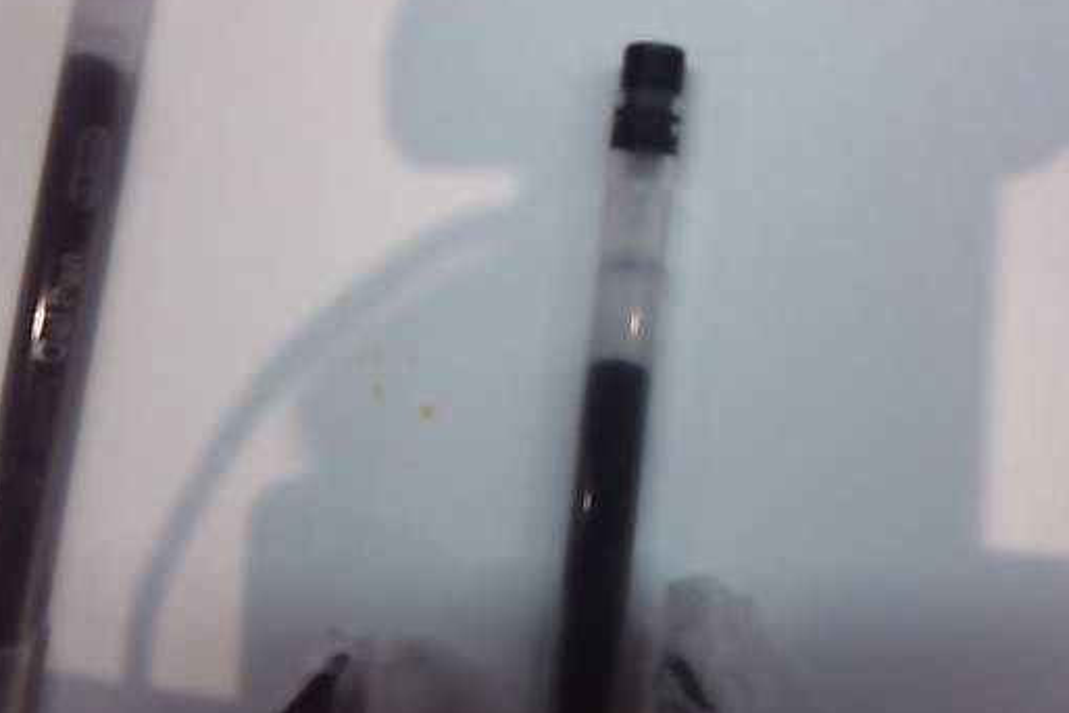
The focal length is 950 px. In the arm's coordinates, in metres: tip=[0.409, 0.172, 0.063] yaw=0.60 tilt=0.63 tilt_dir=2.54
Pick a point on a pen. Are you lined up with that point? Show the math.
Pen: pixel (617, 432)
Going straight down, the gripper lands at: (556, 627)
Error right in the image ≈ 0.007 m
Error up in the image ≈ 0.023 m
Image right, in the arm's axes = (cos(yaw), sin(yaw)) = (cos(0.60), sin(0.60)) = (0.825, 0.565)
Image up, in the arm's axes = (-sin(yaw), cos(yaw)) = (-0.565, 0.825)
Move = error right × image right + error up × image up = 0.007 × (0.825, 0.565) + 0.023 × (-0.565, 0.825) = (-0.007, 0.023) m
New position = tip + move = (0.409, 0.172) + (-0.007, 0.023) = (0.402, 0.195) m
Distance to move = √((-0.007)² + 0.023²) = 0.024 m
Lined up (within 0.02 m)? 0.024 ≥ 0.02, so no
